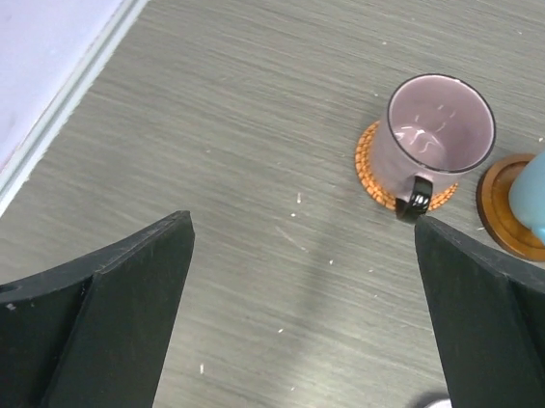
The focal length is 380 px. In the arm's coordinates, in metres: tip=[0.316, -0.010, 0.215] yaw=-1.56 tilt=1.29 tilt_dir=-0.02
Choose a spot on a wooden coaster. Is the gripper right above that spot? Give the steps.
Wooden coaster: pixel (376, 191)
Spot straight below the gripper: (282, 286)
Error right in the picture ~ 0.087 m
Error up in the picture ~ 0.089 m
Picture right, in the arm's axes = (cos(yaw), sin(yaw)) = (cos(-1.56), sin(-1.56)) = (0.011, -1.000)
Picture up, in the arm's axes = (-sin(yaw), cos(yaw)) = (1.000, 0.011)
Move = error right * picture right + error up * picture up = 0.087 * (0.011, -1.000) + 0.089 * (1.000, 0.011) = (0.090, -0.086) m
Target = tip + move = (0.316, -0.010) + (0.090, -0.086) = (0.406, -0.096) m
Length of the move = sqrt(0.090**2 + (-0.086)**2) = 0.124 m
Lined up (within 0.02 m)? 0.124 >= 0.02, so no
